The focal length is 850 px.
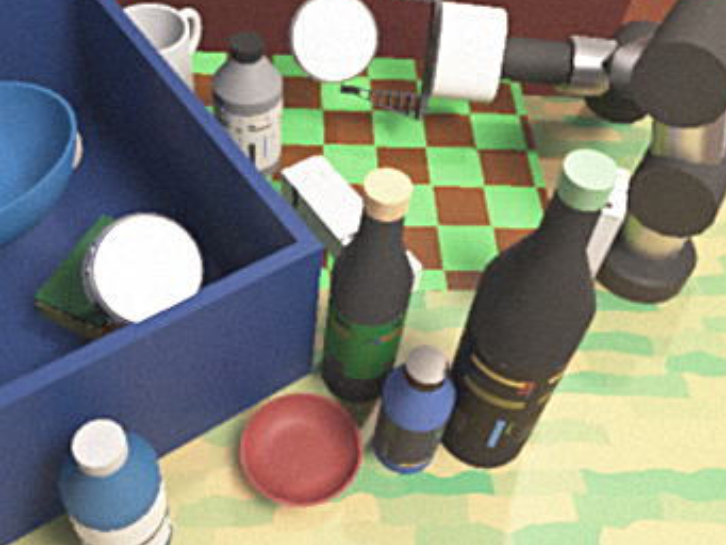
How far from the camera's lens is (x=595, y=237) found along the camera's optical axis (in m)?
0.622

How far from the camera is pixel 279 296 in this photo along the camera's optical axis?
1.946 feet

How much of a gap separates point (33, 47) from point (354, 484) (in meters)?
0.497

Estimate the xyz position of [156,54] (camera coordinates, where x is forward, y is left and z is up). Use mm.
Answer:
(685, 169, 178)

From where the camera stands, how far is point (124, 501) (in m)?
0.520

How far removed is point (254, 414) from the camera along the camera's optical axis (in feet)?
2.184

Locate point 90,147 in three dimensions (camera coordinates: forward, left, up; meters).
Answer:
(0.842, 0.273, 0.125)

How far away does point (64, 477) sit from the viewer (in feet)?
1.727

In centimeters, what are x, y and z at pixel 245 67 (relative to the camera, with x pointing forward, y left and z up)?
(74.6, 10.4, 18.2)

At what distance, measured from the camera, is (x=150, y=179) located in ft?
2.704

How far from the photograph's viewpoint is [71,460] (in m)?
0.526

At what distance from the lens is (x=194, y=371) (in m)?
0.594

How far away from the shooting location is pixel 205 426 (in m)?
0.666

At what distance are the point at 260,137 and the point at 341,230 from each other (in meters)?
0.121
